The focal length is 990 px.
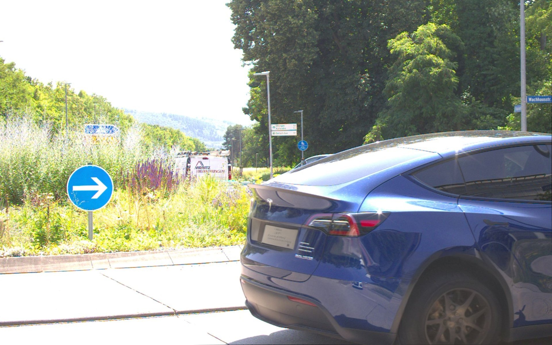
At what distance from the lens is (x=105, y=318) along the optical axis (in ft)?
27.5

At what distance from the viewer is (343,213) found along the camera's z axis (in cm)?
629

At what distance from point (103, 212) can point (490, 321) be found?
7.23 metres

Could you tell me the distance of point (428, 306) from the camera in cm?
632

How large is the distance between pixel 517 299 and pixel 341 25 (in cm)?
5476

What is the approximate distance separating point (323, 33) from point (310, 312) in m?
51.2

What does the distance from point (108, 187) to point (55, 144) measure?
3.65 m

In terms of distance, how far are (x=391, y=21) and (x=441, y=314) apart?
55131mm

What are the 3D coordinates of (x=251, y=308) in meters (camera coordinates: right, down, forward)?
(-0.15, 0.90, 6.38)

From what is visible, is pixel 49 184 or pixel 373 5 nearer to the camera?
pixel 49 184

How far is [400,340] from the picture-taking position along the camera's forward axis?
6.29 m

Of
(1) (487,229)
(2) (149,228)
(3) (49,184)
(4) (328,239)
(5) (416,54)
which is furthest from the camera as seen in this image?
(5) (416,54)

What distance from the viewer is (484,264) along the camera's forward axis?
21.1 ft

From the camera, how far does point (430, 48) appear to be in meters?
52.0

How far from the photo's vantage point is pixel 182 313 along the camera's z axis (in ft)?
28.4

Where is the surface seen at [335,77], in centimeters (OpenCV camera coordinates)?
(395, -582, 6291)

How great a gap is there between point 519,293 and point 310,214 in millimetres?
1534

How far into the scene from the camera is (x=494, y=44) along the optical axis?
189 ft

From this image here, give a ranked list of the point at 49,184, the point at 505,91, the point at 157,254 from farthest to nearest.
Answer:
1. the point at 505,91
2. the point at 49,184
3. the point at 157,254

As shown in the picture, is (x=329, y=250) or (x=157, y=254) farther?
(x=157, y=254)

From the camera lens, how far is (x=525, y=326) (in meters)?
6.62

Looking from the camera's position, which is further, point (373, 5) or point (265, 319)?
point (373, 5)

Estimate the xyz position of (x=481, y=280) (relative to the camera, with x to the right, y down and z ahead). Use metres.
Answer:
(1.36, 0.72, 6.46)
